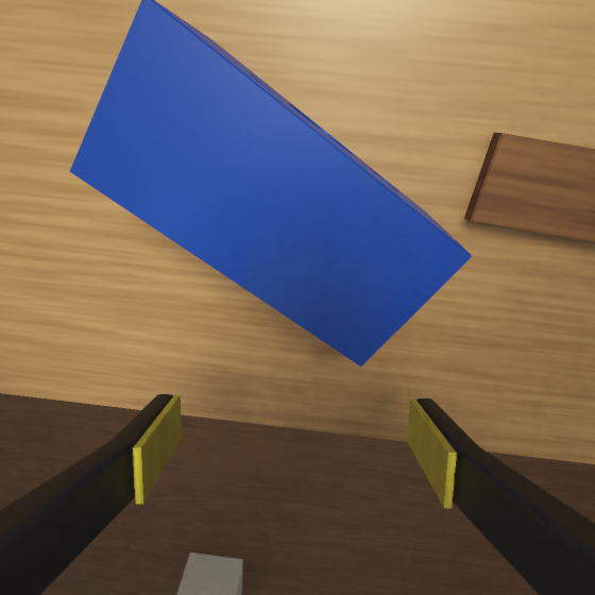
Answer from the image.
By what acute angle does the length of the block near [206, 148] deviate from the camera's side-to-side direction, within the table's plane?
36°.

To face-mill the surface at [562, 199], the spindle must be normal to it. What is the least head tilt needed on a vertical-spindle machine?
0°.

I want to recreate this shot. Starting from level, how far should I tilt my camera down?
65°.

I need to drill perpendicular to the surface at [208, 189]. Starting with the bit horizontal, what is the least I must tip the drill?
90°.

